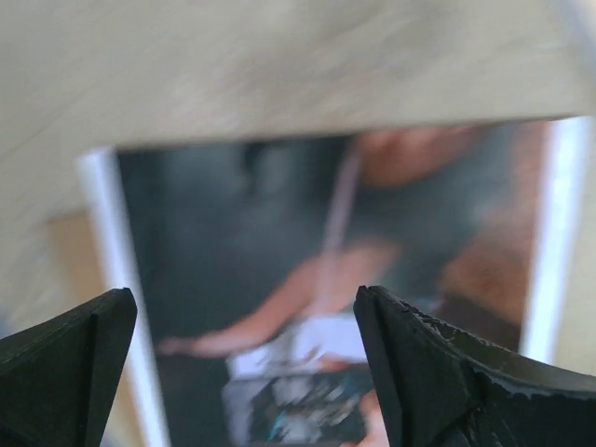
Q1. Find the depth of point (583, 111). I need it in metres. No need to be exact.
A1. 0.23 metres

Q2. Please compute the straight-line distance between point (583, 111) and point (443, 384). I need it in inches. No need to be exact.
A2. 8 inches

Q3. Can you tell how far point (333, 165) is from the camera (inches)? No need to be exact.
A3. 10 inches

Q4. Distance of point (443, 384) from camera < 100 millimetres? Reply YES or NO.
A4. YES

